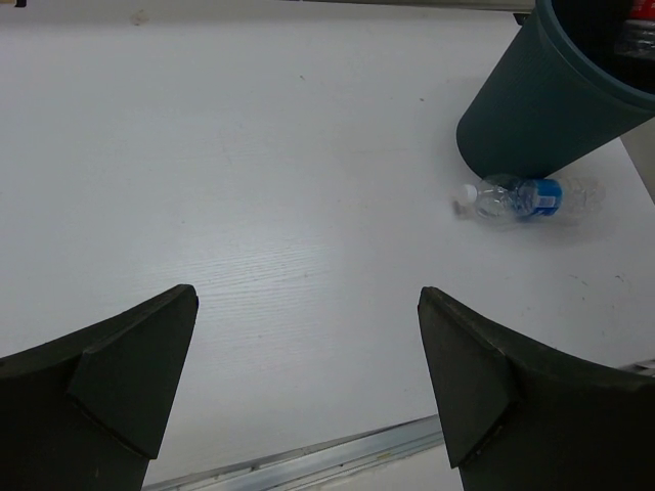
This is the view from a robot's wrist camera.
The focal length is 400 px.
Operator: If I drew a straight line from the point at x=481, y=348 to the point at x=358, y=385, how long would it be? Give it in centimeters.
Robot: Straight line: 42.4 cm.
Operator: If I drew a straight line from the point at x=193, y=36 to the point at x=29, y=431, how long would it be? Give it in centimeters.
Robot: Straight line: 68.3 cm.
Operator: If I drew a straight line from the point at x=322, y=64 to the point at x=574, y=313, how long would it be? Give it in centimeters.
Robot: Straight line: 54.9 cm.
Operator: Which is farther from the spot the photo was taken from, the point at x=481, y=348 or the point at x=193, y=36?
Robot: The point at x=193, y=36, by depth.
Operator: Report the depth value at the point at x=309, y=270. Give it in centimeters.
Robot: About 52.9 cm from the camera.
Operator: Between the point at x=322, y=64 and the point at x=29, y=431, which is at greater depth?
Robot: My answer is the point at x=322, y=64.
